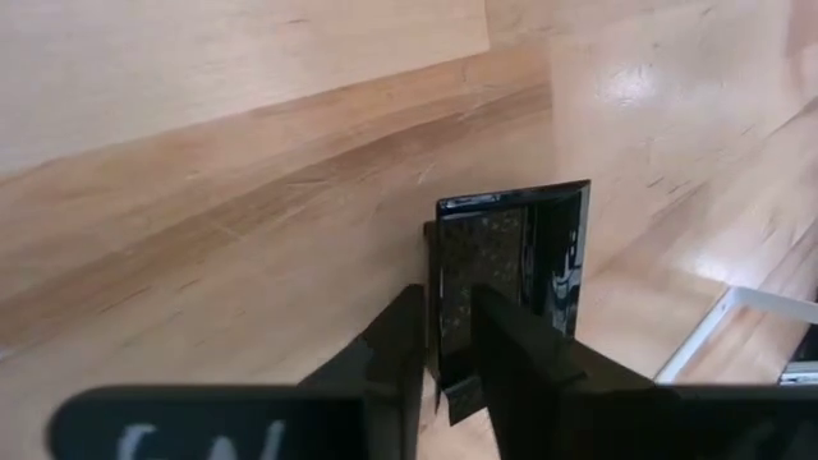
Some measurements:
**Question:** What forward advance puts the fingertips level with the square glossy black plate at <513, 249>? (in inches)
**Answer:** Approximately 0.6 inches.

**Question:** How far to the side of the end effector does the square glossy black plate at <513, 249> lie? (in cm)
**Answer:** Right: 1.9 centimeters.

